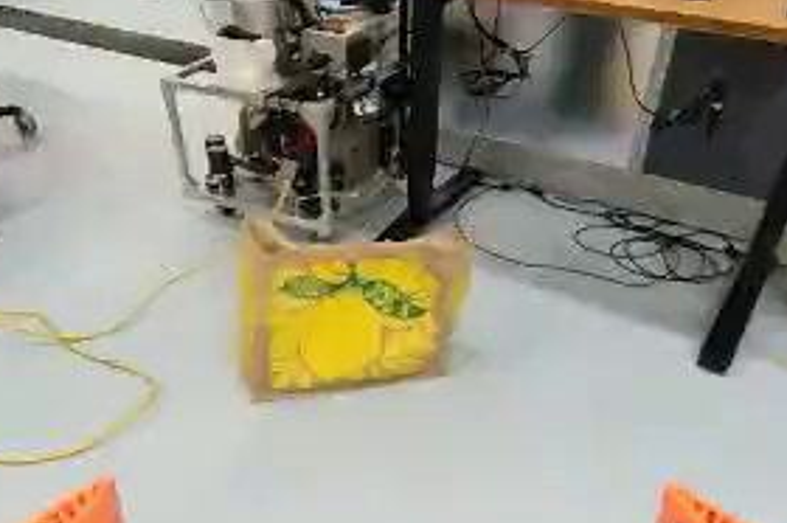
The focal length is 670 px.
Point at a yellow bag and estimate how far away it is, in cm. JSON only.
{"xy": [355, 321], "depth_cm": 138.3}
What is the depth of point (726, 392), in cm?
143.3
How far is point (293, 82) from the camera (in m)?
1.674
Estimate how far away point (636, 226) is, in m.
1.951
